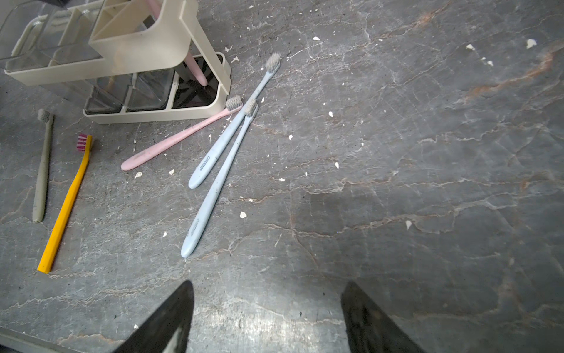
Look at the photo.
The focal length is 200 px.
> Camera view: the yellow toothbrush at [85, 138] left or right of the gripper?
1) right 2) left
2
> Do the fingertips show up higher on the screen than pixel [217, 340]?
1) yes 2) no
1
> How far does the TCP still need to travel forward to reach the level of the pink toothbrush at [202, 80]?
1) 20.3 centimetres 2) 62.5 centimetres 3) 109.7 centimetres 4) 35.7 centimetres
1
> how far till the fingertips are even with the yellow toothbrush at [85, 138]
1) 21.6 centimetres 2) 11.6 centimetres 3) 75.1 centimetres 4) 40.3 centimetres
1
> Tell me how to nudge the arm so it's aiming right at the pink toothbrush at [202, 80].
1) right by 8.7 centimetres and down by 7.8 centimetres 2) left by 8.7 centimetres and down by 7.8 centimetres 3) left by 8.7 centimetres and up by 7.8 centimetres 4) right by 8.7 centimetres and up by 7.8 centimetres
3
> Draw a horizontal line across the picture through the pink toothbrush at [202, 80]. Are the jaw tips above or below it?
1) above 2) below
2
